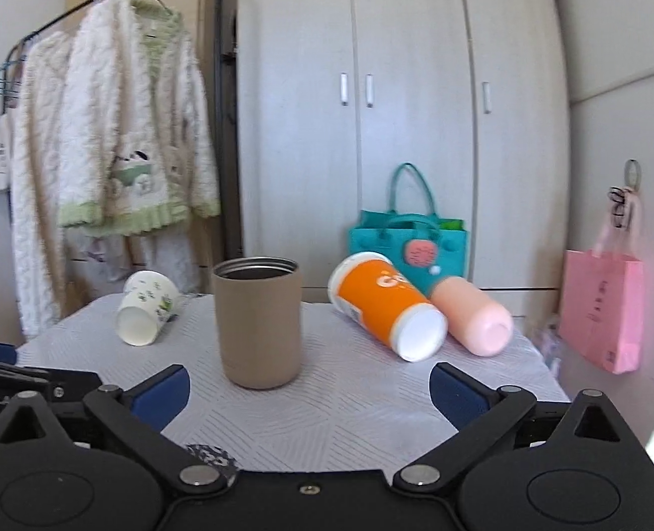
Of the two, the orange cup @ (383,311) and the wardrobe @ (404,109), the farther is the wardrobe.
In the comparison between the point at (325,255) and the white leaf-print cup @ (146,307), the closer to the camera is the white leaf-print cup @ (146,307).
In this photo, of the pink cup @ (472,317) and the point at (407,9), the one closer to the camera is the pink cup @ (472,317).
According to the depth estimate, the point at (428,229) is 88.1 cm from the camera.
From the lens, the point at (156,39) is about 78.5 cm away.
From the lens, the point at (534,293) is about 111.0 cm away.
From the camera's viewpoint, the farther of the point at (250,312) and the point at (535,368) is the point at (535,368).
